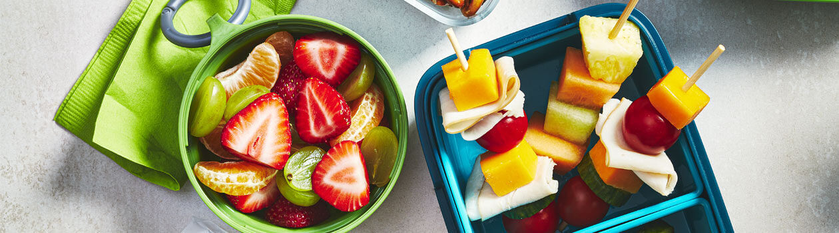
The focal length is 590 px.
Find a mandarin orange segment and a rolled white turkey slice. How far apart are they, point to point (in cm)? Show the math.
Mandarin orange segment: pixel (233, 176), depth ≈ 31.0 cm
Rolled white turkey slice: pixel (633, 159), depth ≈ 29.4 cm
Offset in the image plane ≈ 20.6 cm
Depth offset = 31.0 − 29.4 = 1.6 cm
Distance = √(offset in the image plane² + depth offset²) = √(20.6² + 1.6²) = 20.7 cm
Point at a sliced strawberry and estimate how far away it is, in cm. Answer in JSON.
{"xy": [260, 132], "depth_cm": 30.6}
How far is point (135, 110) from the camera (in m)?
0.353
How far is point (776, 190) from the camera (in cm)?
36.0
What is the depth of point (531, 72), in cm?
34.4
